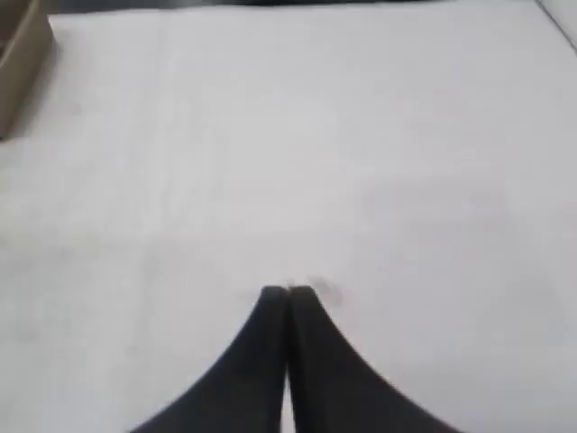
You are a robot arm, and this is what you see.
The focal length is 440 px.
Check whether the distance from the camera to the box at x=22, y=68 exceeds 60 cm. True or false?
false
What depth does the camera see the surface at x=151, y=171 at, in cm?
34.4
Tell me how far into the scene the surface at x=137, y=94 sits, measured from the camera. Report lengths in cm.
40.7
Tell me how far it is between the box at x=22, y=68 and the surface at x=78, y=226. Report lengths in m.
0.171
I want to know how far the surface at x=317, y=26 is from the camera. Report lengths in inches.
19.3
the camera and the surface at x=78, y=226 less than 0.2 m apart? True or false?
false
